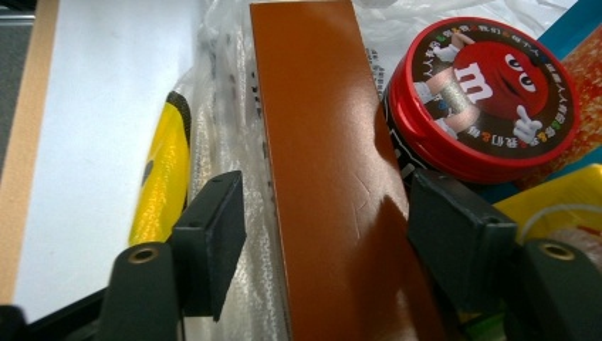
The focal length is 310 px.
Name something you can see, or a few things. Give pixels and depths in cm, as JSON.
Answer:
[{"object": "flat brown cardboard box", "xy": [327, 178], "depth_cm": 11.1}]

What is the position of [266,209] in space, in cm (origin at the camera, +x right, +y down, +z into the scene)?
(-1.5, 1.7, 13.3)

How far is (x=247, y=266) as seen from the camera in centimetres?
12.9

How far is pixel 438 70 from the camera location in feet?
0.350

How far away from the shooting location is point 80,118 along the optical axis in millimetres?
168

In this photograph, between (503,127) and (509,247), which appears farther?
(503,127)

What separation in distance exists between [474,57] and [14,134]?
243mm

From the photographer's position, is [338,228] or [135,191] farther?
[135,191]

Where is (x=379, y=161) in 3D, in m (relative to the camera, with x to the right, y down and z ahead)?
(0.030, -0.003, 0.115)

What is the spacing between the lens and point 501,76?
4.19 inches

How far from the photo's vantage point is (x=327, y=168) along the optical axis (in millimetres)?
112

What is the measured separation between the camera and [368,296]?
0.098 metres

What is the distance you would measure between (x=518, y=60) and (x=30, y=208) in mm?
221

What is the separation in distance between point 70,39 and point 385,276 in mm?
219

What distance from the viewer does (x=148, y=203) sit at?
0.122m

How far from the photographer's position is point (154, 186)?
12.4cm

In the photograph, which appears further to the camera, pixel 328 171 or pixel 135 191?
pixel 135 191

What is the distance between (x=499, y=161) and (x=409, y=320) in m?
0.058
